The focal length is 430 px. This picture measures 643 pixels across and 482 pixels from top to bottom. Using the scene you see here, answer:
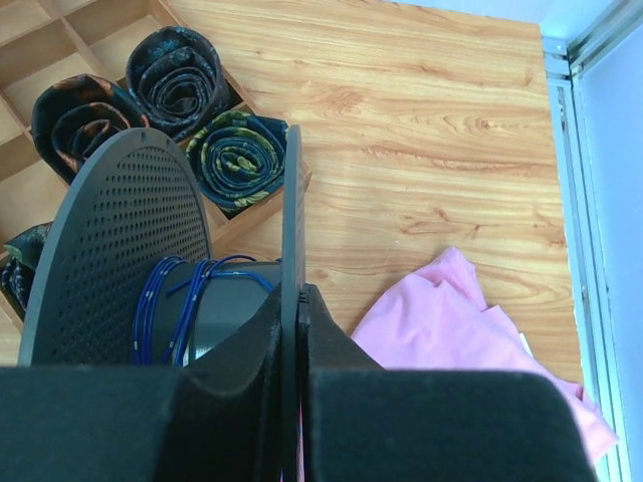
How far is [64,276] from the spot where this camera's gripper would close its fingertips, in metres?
0.071

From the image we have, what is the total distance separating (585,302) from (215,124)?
0.429m

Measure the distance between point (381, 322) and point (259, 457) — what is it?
1.084 feet

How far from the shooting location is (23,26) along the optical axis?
0.426 metres

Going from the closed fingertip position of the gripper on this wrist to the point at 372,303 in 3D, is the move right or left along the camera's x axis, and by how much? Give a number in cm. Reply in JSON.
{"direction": "right", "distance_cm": 5.6}

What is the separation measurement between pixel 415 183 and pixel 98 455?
1.452 ft

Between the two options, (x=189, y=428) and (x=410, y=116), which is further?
(x=410, y=116)

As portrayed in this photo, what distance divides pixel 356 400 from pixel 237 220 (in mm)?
342

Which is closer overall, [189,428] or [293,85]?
[189,428]

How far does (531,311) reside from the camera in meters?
0.433

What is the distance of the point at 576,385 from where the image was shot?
41.2 cm

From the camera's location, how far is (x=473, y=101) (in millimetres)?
489

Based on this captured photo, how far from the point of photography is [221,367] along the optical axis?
78 millimetres

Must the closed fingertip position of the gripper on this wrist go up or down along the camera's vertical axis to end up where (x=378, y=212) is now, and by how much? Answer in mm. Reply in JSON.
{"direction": "up", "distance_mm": 47}

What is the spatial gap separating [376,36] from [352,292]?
11.70 inches

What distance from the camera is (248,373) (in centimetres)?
7.3

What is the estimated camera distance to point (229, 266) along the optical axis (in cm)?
17.8

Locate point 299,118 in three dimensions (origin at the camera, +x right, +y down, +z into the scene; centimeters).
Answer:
(-2.3, -12.8, 45.0)

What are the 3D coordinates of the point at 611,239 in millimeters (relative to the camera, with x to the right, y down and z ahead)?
(341, -2, 508)

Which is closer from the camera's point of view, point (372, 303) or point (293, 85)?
point (372, 303)

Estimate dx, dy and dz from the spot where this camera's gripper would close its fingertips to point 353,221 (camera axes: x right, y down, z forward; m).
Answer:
(0.039, -0.038, 0.280)

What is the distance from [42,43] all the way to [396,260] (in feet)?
1.285

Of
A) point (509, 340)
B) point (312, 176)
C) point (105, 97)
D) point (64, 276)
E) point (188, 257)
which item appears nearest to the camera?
point (64, 276)

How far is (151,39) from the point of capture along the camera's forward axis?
373mm

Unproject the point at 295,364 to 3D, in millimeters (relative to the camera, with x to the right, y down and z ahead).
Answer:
(-6, 27, 95)

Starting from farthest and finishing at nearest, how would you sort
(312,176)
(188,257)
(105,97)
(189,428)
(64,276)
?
(312,176) → (105,97) → (188,257) → (64,276) → (189,428)

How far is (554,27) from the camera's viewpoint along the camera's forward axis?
54.1 centimetres
